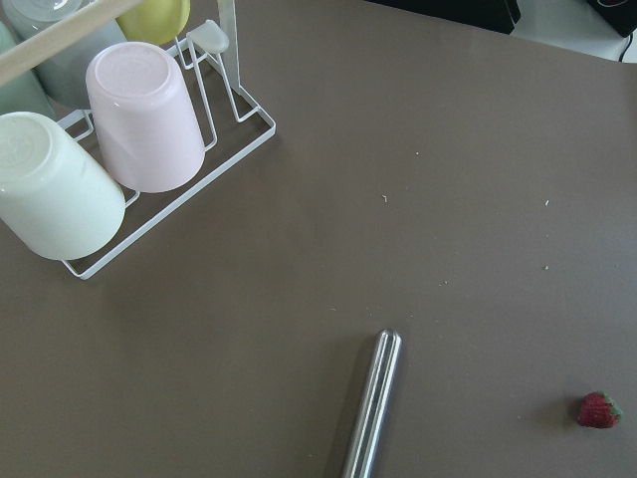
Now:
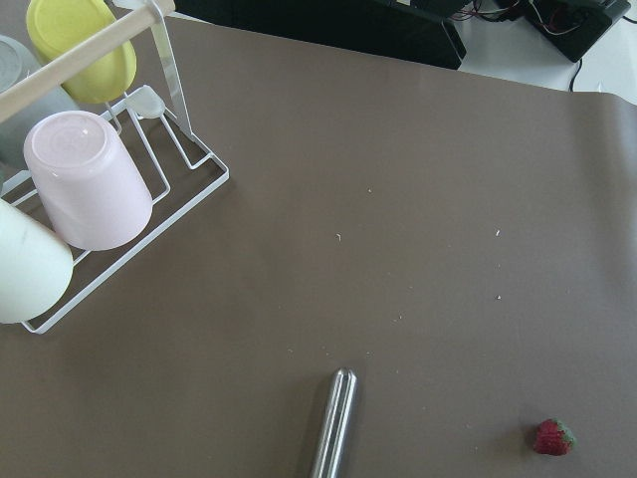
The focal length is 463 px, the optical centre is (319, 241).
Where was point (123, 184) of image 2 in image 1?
[183, 122]
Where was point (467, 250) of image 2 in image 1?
[515, 218]
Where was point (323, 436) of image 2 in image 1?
[367, 396]
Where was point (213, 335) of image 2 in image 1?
[256, 289]
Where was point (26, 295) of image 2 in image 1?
[81, 230]
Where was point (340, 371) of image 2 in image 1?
[385, 332]
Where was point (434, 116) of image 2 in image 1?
[485, 80]
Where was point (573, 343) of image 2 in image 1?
[621, 317]
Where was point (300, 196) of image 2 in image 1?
[346, 155]
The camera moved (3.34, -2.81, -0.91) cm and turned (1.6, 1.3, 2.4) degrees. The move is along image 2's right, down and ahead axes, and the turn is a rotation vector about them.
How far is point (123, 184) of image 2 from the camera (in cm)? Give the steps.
Match in image 1: (183, 122)
Lens distortion: small
Without the rotation = (183, 122) rotated by (-1.6, -1.3, -2.4) degrees = (168, 141)
Parallax in x = 168 − 123 = 45 px
Pixels from centre = 168 − 319 = -151 px
Depth = (focal length × move right − pixels from centre × move ahead) / parallax = (463 × 3.34 − (-151) × (-0.91)) / 45 = (1546.42 − 137.41) / 45 = 1409.01 / 45 = 31.3 cm
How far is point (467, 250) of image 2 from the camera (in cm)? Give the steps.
Match in image 1: (515, 218)
Lens distortion: small
Without the rotation = (515, 218) rotated by (-1.6, -1.3, -2.4) degrees = (502, 223)
Parallax in x = 502 − 467 = 35 px
Pixels from centre = 502 − 319 = 183 px
Depth = (focal length × move right − pixels from centre × move ahead) / parallax = (463 × 3.34 − 183 × (-0.91)) / 35 = (1546.42 − (-166.53)) / 35 = 1712.95 / 35 = 48.9 cm
